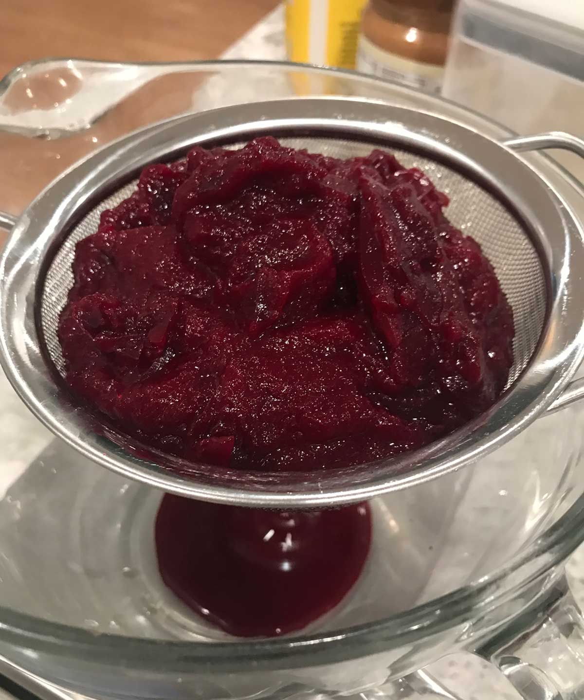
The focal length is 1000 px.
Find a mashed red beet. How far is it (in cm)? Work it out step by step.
Pixel: (283, 309)
Edge pixels: (69, 302), (510, 320)
Span in the image = sqrt((510 - 69)^2 + (320 - 302)^2) = 441 px
Actual span: about 12.0 cm
Distance = focal length * actual span / span in the image = 1000 * 12.0 / 441 = 27.2 cm
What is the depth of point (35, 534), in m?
0.306
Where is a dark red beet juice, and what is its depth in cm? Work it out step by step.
Pixel: (260, 561)
Edge pixels: (159, 559), (363, 565)
Span in the image = sqrt((363 - 159)^2 + (565 - 559)^2) = 204 px
Actual span: about 6.7 cm
Distance = focal length * actual span / span in the image = 1000 * 6.7 / 204 = 32.8 cm
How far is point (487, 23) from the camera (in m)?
0.355
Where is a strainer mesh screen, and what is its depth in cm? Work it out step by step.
Pixel: (461, 213)
Edge pixels: (54, 255), (531, 245)
Span in the image = sqrt((531 - 54)^2 + (255 - 245)^2) = 477 px
Actual span: about 15.4 cm
Distance = focal length * actual span / span in the image = 1000 * 15.4 / 477 = 32.3 cm
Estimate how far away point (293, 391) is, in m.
0.261
